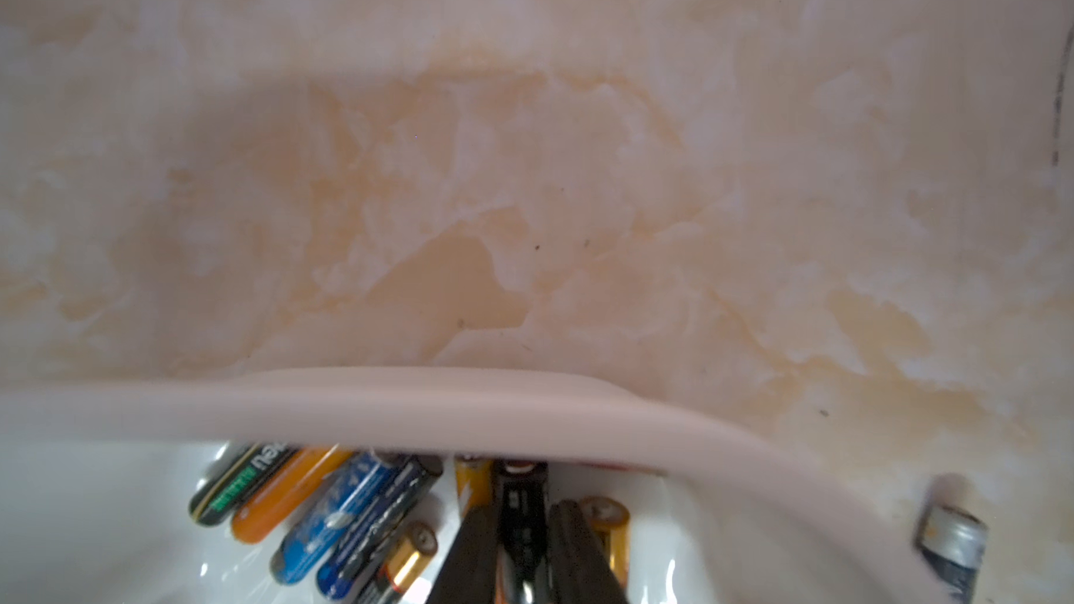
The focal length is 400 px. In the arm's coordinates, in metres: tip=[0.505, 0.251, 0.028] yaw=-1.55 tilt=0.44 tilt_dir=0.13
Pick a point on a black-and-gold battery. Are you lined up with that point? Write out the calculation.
Black-and-gold battery: pixel (412, 554)
Going straight down, the gripper lands at: (521, 535)
Gap right in the image ~ -0.027 m
Gap up in the image ~ -0.007 m
Image right, in the arm's axes = (cos(yaw), sin(yaw)) = (cos(-1.55), sin(-1.55)) = (0.021, -1.000)
Image up, in the arm's axes = (-sin(yaw), cos(yaw)) = (1.000, 0.021)
Move = gap right * image right + gap up * image up = -0.027 * (0.021, -1.000) + (-0.007) * (1.000, 0.021) = (-0.008, 0.027) m
Goal = tip + move = (0.505, 0.251) + (-0.008, 0.027) = (0.497, 0.278) m
Distance to move = sqrt((-0.008)**2 + 0.027**2) = 0.028 m
Lined up (within 0.02 m)? 0.028 >= 0.02, so no
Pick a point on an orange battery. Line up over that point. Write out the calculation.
Orange battery: pixel (314, 463)
Going straight down, the gripper lands at: (521, 535)
Gap right in the image ~ -0.053 m
Gap up in the image ~ 0.013 m
Image right, in the arm's axes = (cos(yaw), sin(yaw)) = (cos(-1.55), sin(-1.55)) = (0.021, -1.000)
Image up, in the arm's axes = (-sin(yaw), cos(yaw)) = (1.000, 0.021)
Move = gap right * image right + gap up * image up = -0.053 * (0.021, -1.000) + 0.013 * (1.000, 0.021) = (0.012, 0.053) m
Goal = tip + move = (0.505, 0.251) + (0.012, 0.053) = (0.517, 0.304) m
Distance to move = sqrt(0.012**2 + 0.053**2) = 0.054 m
Lined up already (within 0.02 m)? 0.054 >= 0.02, so no
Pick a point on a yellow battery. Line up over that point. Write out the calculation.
Yellow battery: pixel (607, 514)
Going straight down, the gripper lands at: (521, 535)
Gap right in the image ~ 0.022 m
Gap up in the image ~ 0.003 m
Image right, in the arm's axes = (cos(yaw), sin(yaw)) = (cos(-1.55), sin(-1.55)) = (0.021, -1.000)
Image up, in the arm's axes = (-sin(yaw), cos(yaw)) = (1.000, 0.021)
Move = gap right * image right + gap up * image up = 0.022 * (0.021, -1.000) + 0.003 * (1.000, 0.021) = (0.003, -0.022) m
Goal = tip + move = (0.505, 0.251) + (0.003, -0.022) = (0.508, 0.229) m
Distance to move = sqrt(0.003**2 + (-0.022)**2) = 0.022 m
Lined up already (within 0.02 m)? 0.022 >= 0.02, so no
